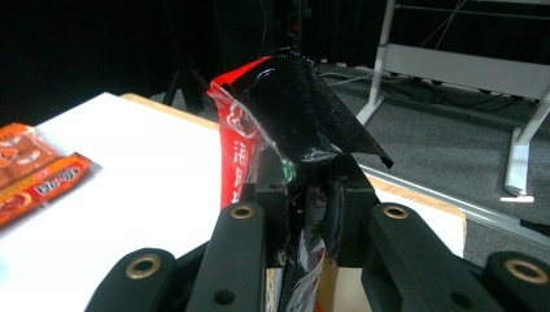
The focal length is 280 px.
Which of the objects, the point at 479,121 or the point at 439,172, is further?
the point at 479,121

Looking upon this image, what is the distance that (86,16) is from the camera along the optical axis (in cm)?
117.7

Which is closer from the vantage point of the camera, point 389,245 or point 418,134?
point 389,245

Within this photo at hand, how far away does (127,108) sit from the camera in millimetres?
641

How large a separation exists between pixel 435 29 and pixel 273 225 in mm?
1864

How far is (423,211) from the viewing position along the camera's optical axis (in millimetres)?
382

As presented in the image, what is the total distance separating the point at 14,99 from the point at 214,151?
1.02m

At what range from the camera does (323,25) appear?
2.07 m

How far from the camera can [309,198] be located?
90mm

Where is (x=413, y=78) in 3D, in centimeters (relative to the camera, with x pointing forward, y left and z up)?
(195.1, -96.4, 53.3)

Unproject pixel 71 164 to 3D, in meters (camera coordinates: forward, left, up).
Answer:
(0.485, 0.351, -0.016)

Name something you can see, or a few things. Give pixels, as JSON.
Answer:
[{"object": "crumpled pouch", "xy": [286, 124]}]

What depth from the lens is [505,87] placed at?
1.33m

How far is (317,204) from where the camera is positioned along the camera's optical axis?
91 millimetres

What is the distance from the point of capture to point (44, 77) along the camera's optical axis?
1102mm

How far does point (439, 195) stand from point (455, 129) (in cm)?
54.6

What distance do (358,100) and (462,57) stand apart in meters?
0.61

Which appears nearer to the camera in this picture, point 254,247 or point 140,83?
point 254,247
